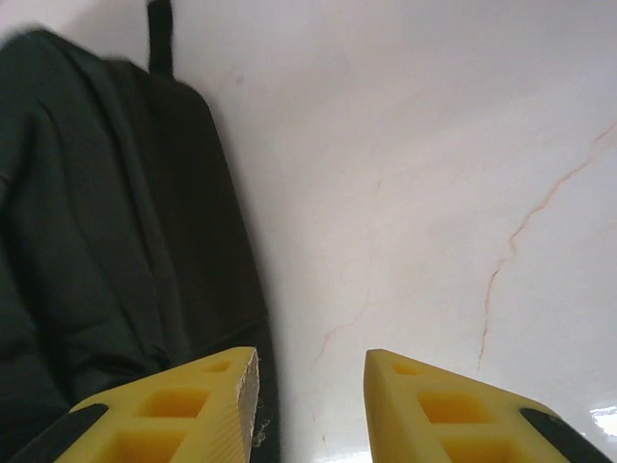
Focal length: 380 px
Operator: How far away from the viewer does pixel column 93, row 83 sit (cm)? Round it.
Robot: about 23 centimetres
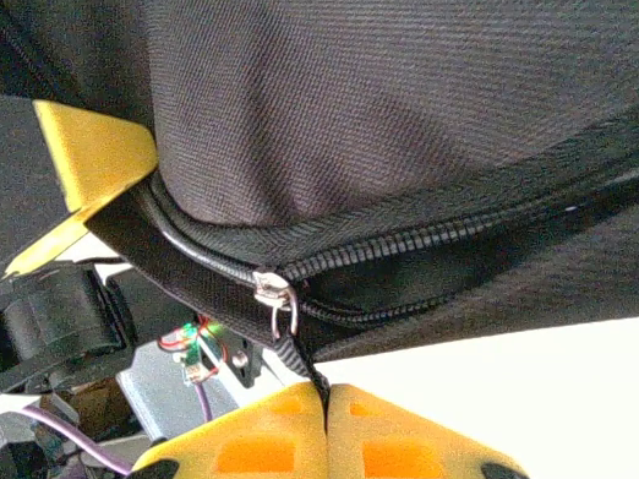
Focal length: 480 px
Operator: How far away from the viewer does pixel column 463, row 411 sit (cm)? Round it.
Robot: about 21 centimetres
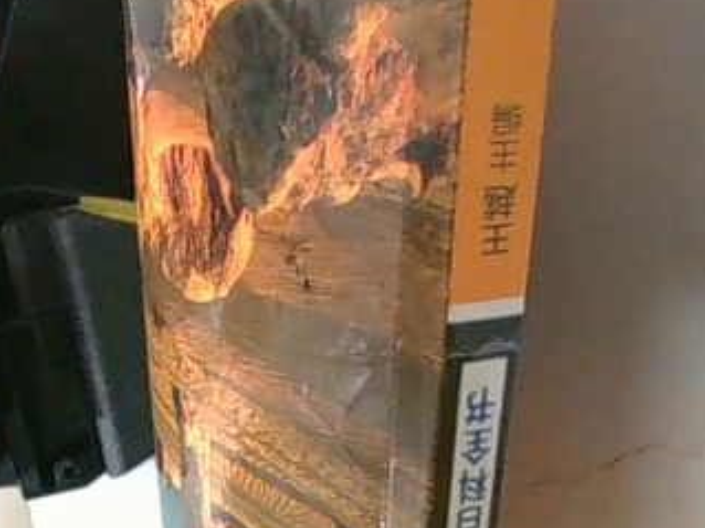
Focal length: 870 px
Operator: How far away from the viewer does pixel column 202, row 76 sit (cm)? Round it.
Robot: about 10 centimetres
